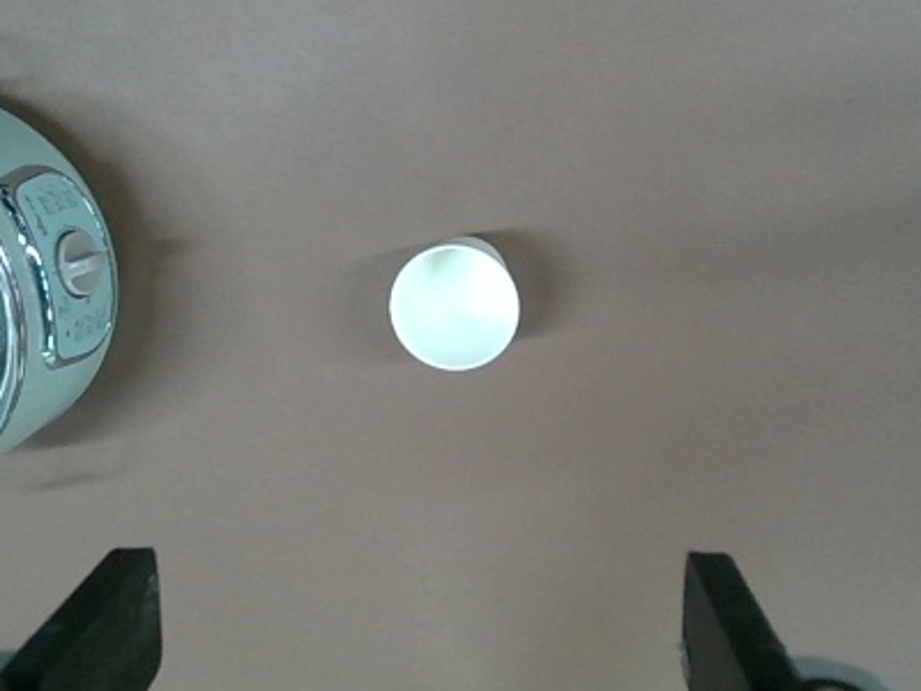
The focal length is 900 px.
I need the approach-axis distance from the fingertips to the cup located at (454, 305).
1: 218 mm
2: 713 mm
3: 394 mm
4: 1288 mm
3: 394 mm
